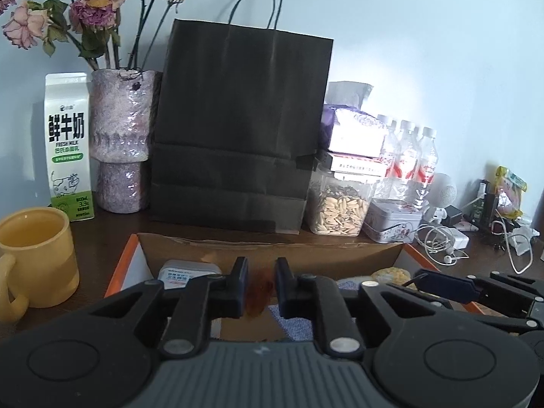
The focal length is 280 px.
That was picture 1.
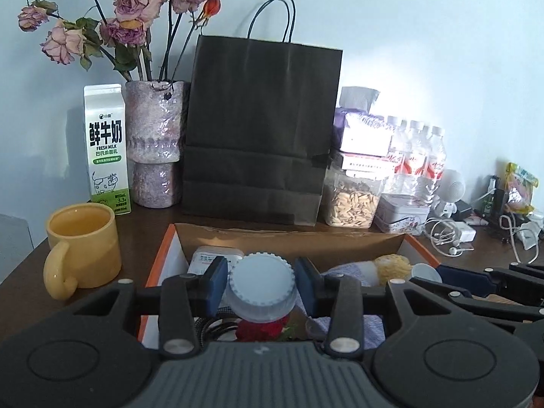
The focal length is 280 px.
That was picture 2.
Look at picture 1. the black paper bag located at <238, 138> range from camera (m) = 0.430
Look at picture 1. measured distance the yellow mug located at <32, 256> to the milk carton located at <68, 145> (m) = 0.212
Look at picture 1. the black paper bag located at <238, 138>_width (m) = 0.251
